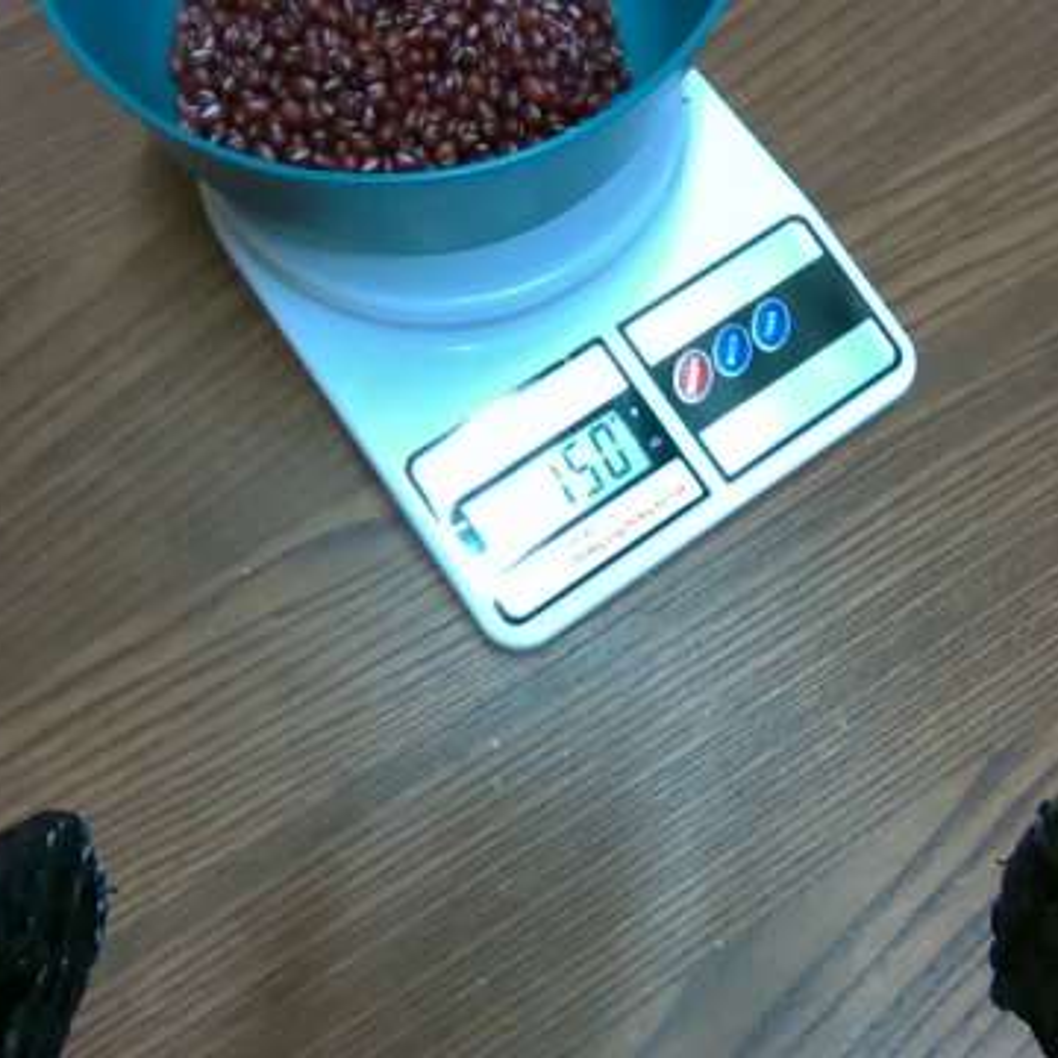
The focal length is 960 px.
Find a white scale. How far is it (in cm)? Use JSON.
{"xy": [595, 371], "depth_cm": 27.2}
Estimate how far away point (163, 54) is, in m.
0.251
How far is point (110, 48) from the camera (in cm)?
22.3
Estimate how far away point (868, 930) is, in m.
0.256
